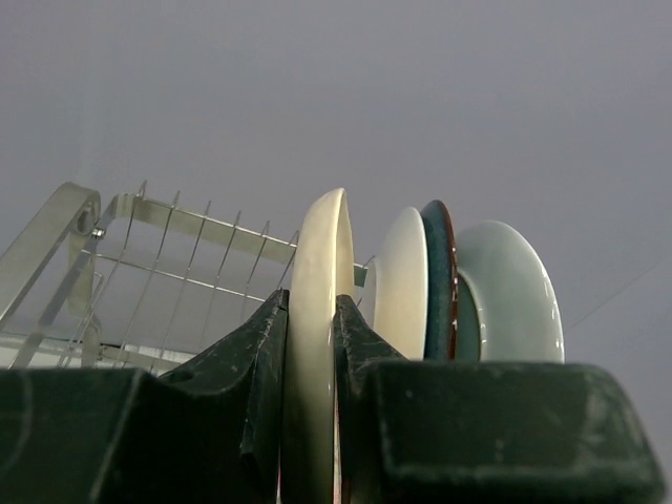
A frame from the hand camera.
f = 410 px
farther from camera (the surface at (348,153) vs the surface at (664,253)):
The surface at (664,253).
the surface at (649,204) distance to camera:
55.7 cm.
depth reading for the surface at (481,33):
40.2 cm.
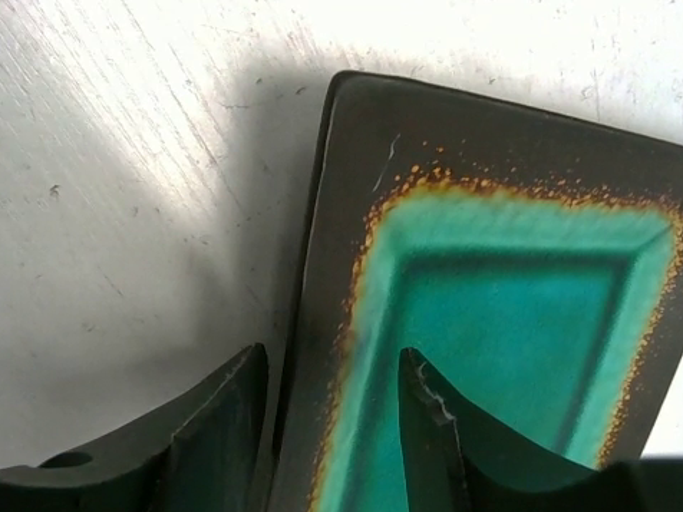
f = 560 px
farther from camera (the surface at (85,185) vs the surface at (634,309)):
The surface at (634,309).
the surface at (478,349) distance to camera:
18.6 cm.
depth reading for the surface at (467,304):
17.3 cm.
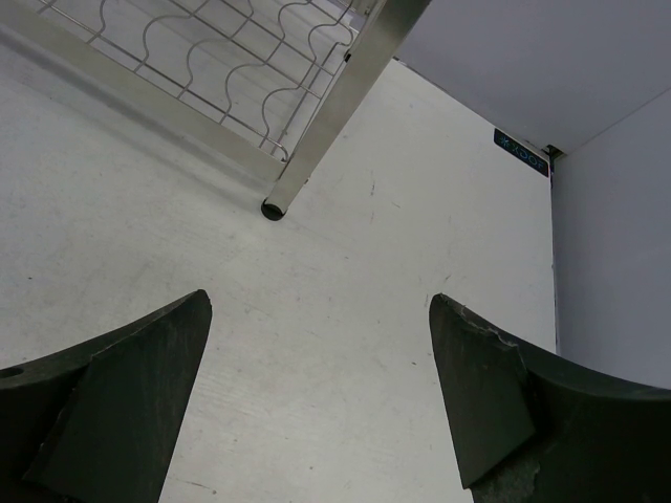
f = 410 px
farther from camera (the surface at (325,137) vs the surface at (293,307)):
The surface at (293,307).
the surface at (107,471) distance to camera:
8.4 cm.
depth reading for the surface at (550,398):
6.7 cm.
